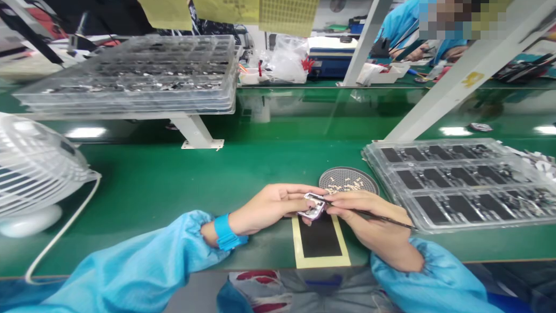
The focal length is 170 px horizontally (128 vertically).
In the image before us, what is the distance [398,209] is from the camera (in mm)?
209

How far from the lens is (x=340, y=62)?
0.682 m

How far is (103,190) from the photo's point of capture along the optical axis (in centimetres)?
36.6

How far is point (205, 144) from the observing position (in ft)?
1.340

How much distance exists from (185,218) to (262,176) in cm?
17.7

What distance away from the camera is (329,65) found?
67.9 cm

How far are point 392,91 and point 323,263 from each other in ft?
3.504

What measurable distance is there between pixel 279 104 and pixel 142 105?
634 mm

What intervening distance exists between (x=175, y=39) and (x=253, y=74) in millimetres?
259

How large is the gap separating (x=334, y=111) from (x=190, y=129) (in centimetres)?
70.6

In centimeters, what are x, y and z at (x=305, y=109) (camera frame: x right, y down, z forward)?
(14.8, -33.4, 86.6)

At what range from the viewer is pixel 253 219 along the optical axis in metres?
0.221

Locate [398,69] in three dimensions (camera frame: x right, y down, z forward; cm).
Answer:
(50.7, -48.5, 66.7)

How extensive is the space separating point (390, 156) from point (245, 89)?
640 mm

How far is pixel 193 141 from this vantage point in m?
0.397

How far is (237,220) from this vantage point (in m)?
0.224

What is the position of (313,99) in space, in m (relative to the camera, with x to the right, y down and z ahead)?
(0.176, -0.373, 0.807)

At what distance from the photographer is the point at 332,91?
743 mm
